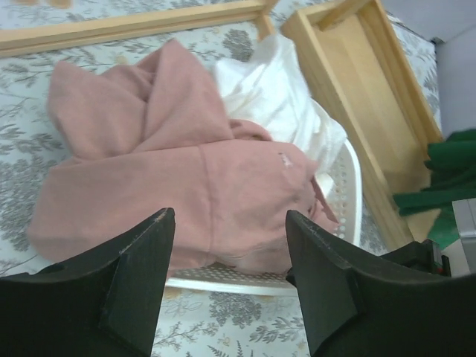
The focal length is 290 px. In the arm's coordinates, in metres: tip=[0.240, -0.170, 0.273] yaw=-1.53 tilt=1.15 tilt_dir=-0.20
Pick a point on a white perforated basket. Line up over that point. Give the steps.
White perforated basket: pixel (216, 278)
Going straight down, the gripper lands at: (139, 232)
Offset right in the image ≈ 0.076 m
Offset up in the image ≈ -0.052 m
Image right, in the arm's axes = (cos(yaw), sin(yaw)) = (cos(-1.53), sin(-1.53)) = (0.041, -0.999)
Image up, in the arm's axes = (-sin(yaw), cos(yaw)) = (0.999, 0.041)
Move = offset right * image right + offset up * image up = 0.076 * (0.041, -0.999) + (-0.052) * (0.999, 0.041) = (-0.049, -0.078) m
New position = tip + move = (0.240, -0.170) + (-0.049, -0.078) = (0.191, -0.248) m
Length of the move = sqrt((-0.049)^2 + (-0.078)^2) = 0.092 m
Already lined up (within 0.02 m)? 0.092 >= 0.02, so no
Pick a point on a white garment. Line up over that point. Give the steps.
White garment: pixel (263, 91)
Going straight down, the gripper lands at: (139, 232)
Offset right in the image ≈ 0.091 m
Offset up in the image ≈ 0.145 m
Image right, in the arm's axes = (cos(yaw), sin(yaw)) = (cos(-1.53), sin(-1.53)) = (0.041, -0.999)
Image up, in the arm's axes = (-sin(yaw), cos(yaw)) = (0.999, 0.041)
Move = offset right * image right + offset up * image up = 0.091 * (0.041, -0.999) + 0.145 * (0.999, 0.041) = (0.149, -0.085) m
New position = tip + move = (0.240, -0.170) + (0.149, -0.085) = (0.389, -0.255) m
Length of the move = sqrt(0.149^2 + (-0.085)^2) = 0.172 m
Already lined up (within 0.02 m)? 0.172 >= 0.02, so no
